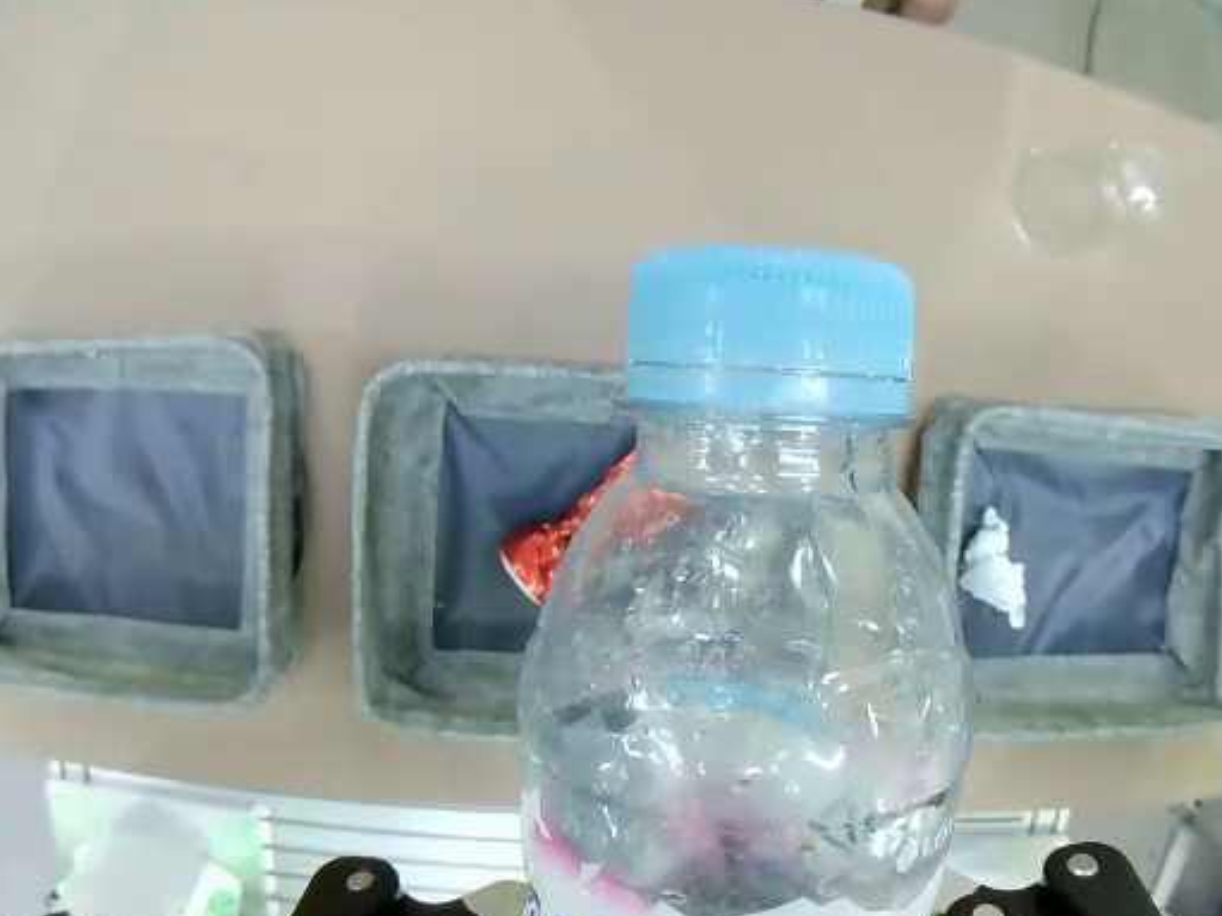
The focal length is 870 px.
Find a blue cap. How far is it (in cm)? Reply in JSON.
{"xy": [740, 328], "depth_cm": 8.8}
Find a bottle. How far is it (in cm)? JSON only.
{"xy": [744, 678], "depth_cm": 8.9}
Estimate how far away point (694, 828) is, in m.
0.087
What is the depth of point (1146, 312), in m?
0.591
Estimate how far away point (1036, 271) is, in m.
0.572
